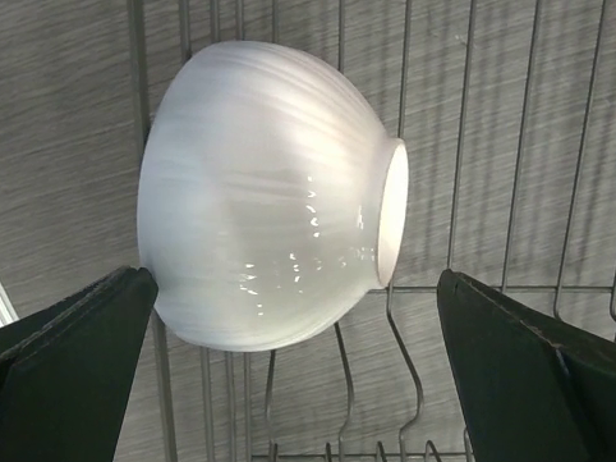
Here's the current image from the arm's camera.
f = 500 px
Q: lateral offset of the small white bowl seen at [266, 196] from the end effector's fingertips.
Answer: left 7mm
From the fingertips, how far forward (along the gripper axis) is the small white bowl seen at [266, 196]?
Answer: roughly 9mm
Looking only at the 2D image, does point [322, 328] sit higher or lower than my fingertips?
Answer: lower
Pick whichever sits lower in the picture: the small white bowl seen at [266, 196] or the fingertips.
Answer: the fingertips
